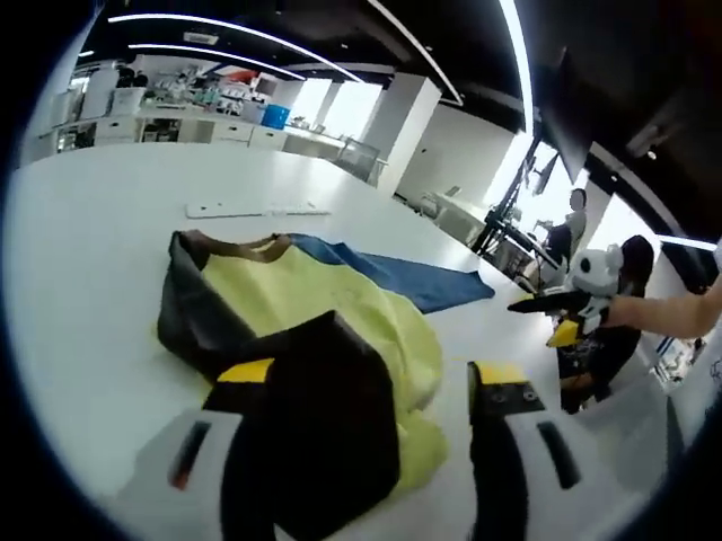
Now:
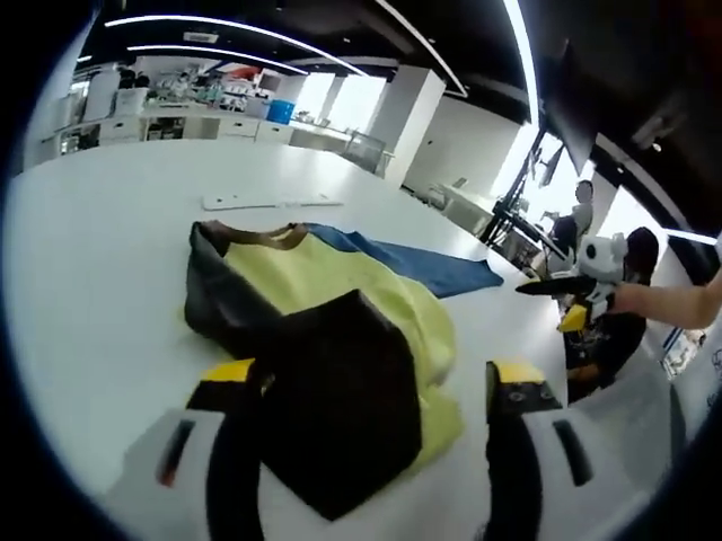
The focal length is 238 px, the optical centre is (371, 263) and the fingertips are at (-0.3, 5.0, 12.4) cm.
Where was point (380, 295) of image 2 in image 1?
[363, 313]
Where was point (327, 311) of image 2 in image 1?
[300, 334]
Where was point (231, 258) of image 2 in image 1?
[209, 272]
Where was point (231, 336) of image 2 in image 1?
[202, 358]
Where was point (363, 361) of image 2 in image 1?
[337, 388]
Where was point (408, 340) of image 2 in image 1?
[388, 364]
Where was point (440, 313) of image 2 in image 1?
[425, 332]
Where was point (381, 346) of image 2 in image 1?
[359, 370]
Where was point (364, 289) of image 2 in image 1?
[345, 307]
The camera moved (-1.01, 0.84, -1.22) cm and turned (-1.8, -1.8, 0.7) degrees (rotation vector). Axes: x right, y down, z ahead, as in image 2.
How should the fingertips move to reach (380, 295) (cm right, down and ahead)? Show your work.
Match in image 1: (363, 313)
Lens distortion: small
Without the rotation = (363, 313) rotated by (1.8, 1.8, -0.7) degrees = (371, 305)
Shift in y = 305 − 295 = 10 px
Pixels from centre = 305 − 263 = 42 px
Depth = (focal length × move down − pixels from centre × move ahead) / shift = (238 × 0.84 − 42 × (-1.22)) / 10 = (199.92 − (-51.24)) / 10 = 251.16 / 10 = 25.1 cm
Right of the camera = (x − centre x) × depth / focal length = (380 − 371) × 25.1 / 238 = 0.9 cm
Down from the camera = (y − centre y) × depth / focal length = (295 − 263) × 25.1 / 238 = 3.4 cm
Offset = (right, down, depth) − fingertips = (0.9, 3.4, 25.1) − (-0.3, 5.0, 12.4) = (1.2, -1.6, 12.7) cm
Between the fingers? no
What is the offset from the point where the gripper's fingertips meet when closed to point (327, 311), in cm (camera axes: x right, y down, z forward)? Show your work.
Match in image 1: (300, 334)
Lens distortion: too large to triangulate
Depth by eye ≈ 15.4 cm
Right of the camera = (x − centre x) × depth / focal length = (327 − 371) × 15.4 / 238 = -2.8 cm
Down from the camera = (y − centre y) × depth / focal length = (311 − 263) × 15.4 / 238 = 3.1 cm
Offset = (right, down, depth) − fingertips = (-2.8, 3.1, 15.4) − (-0.3, 5.0, 12.4) = (-2.5, -1.9, 3.0) cm
Between the fingers? no
